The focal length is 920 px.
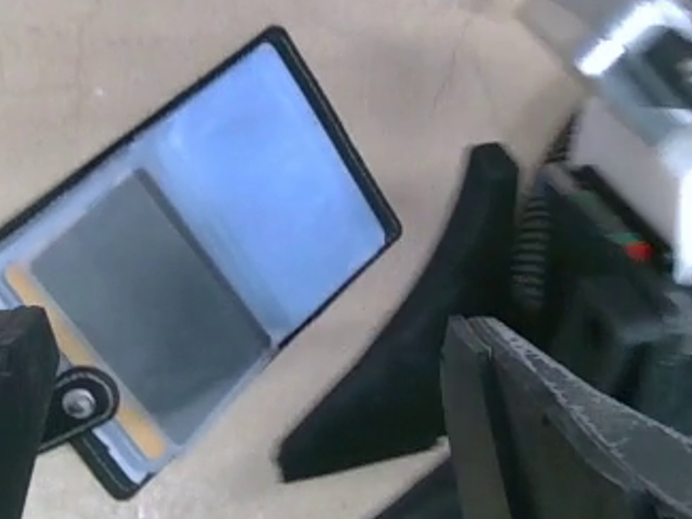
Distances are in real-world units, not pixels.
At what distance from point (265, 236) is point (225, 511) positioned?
10.5 cm

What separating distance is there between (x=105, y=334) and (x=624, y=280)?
0.171 m

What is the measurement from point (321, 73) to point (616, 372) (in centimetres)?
20.0

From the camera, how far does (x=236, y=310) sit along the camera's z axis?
34.3 cm

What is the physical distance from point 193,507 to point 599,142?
0.666 ft

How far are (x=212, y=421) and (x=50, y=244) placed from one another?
0.089 m

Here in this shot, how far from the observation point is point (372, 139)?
393mm

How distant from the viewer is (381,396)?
294 millimetres

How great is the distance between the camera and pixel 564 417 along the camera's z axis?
0.328ft

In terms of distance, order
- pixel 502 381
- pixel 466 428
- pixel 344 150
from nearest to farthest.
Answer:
pixel 502 381 → pixel 466 428 → pixel 344 150

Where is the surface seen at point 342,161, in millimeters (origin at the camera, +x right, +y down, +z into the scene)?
(-2, -40, 374)

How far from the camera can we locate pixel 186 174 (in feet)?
1.089

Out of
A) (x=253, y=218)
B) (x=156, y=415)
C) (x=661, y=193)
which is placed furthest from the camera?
(x=253, y=218)

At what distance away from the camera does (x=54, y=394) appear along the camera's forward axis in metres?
0.290

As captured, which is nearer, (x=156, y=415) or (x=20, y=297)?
(x=20, y=297)

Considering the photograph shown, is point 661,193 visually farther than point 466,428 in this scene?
Yes

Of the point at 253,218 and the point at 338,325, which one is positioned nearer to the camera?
the point at 253,218

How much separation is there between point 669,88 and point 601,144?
0.036 metres

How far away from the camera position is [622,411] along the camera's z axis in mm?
104

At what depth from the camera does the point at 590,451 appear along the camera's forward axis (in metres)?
0.091

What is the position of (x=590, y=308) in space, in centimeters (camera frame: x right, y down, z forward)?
(5.7, 1.1, 22.3)

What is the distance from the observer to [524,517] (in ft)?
0.350

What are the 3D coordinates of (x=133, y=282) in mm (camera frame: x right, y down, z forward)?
(-74, 8, 317)
